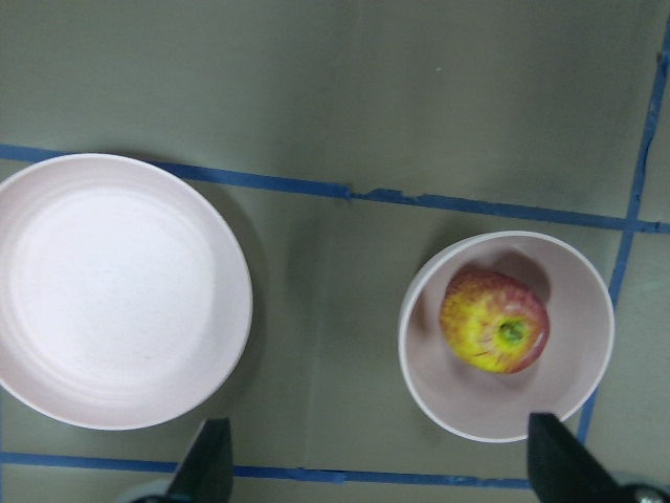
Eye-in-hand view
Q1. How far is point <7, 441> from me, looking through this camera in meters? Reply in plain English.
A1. It's about 0.379 m away.

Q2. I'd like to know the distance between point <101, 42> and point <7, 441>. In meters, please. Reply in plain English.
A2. My estimate is 0.313 m.

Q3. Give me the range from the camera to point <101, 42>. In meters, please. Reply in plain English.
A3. 0.330 m from the camera.

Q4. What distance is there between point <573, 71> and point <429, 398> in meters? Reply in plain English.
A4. Somewhere around 0.265 m.

